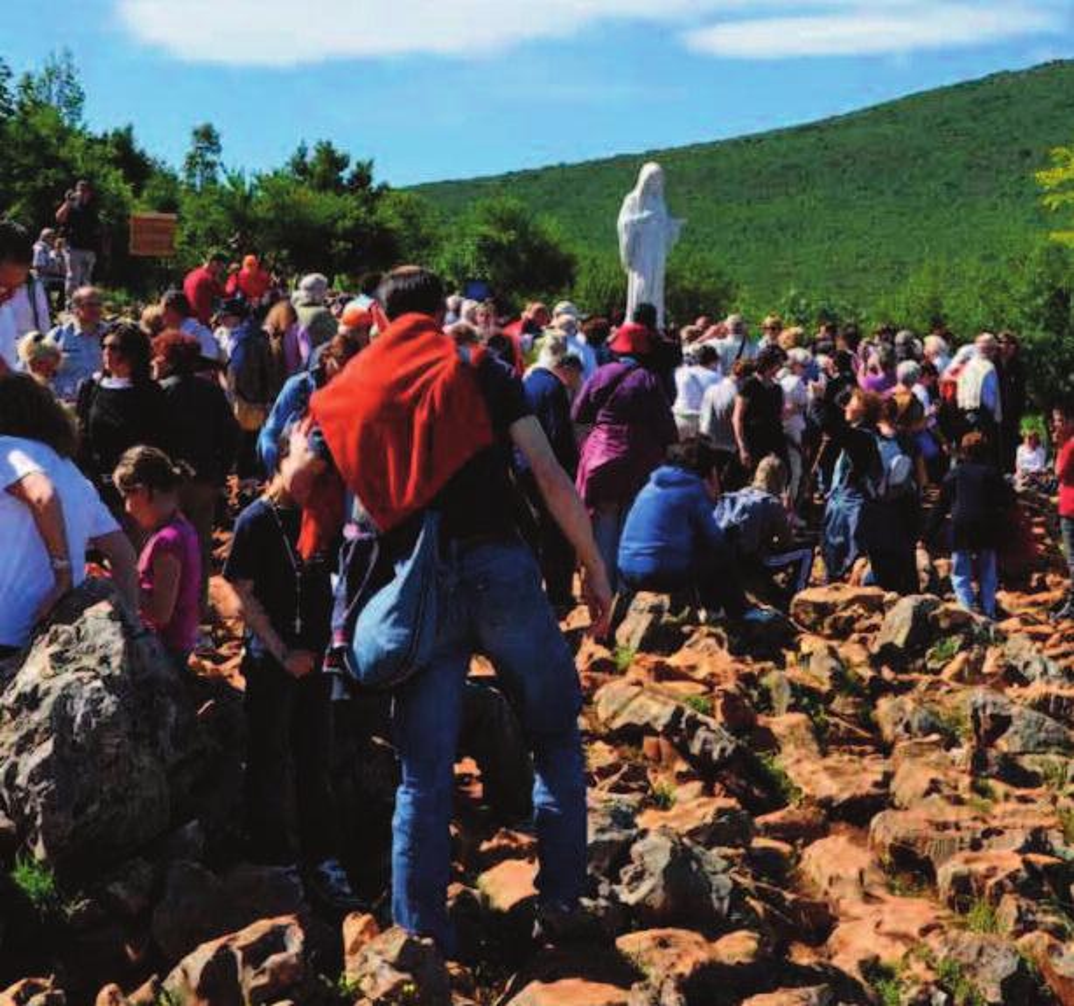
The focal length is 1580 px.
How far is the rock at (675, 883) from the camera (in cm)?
470.3
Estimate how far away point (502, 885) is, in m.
4.727
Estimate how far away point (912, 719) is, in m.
7.738
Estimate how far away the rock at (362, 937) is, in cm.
428.5
